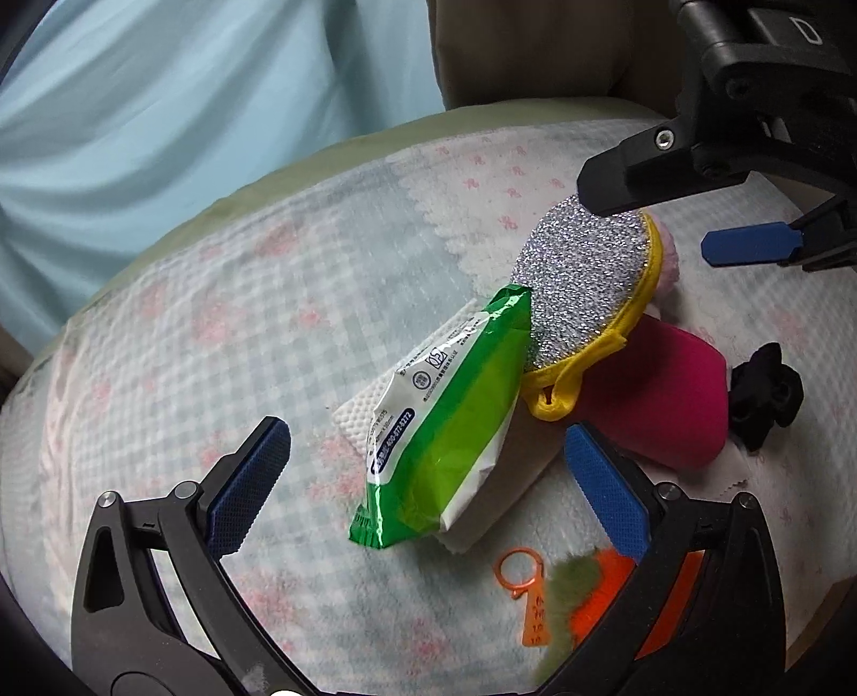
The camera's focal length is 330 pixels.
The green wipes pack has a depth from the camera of 10.7 centimetres.
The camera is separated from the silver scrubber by 11.3 centimetres.
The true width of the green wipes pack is 4.5 centimetres.
